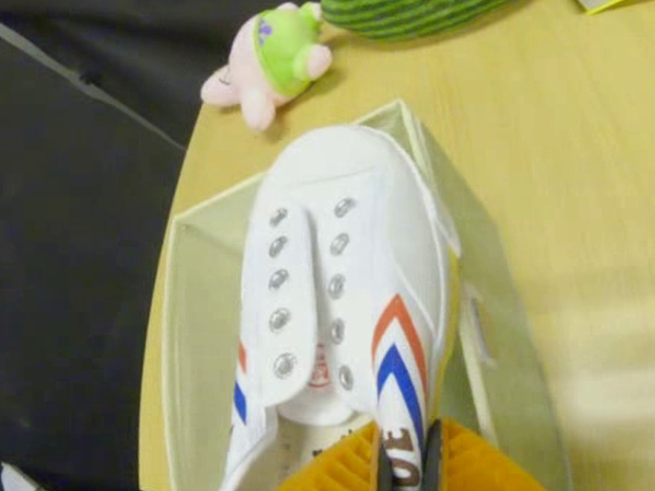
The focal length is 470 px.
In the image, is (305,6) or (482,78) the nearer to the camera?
(482,78)

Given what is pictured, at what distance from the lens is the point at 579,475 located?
26.6 cm

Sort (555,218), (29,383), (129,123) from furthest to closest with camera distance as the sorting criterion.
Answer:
1. (129,123)
2. (29,383)
3. (555,218)

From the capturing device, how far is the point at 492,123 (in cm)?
43.8

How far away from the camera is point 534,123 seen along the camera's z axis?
0.408 metres

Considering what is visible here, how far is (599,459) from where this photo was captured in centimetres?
26.3

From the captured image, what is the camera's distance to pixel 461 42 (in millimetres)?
515

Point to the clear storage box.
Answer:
(191,347)

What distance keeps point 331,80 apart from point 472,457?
0.621 m

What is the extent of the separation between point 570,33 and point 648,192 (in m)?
0.246

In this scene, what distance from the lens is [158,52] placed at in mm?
880

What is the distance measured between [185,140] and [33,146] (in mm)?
412

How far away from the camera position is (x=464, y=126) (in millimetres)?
459

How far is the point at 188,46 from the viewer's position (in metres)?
0.865

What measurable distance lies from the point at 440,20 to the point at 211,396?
0.508m

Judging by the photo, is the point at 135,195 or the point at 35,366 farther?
the point at 135,195

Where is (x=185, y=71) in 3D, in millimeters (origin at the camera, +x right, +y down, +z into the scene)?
(-319, -425, 934)

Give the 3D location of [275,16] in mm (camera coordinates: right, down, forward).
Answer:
(-82, -348, 565)
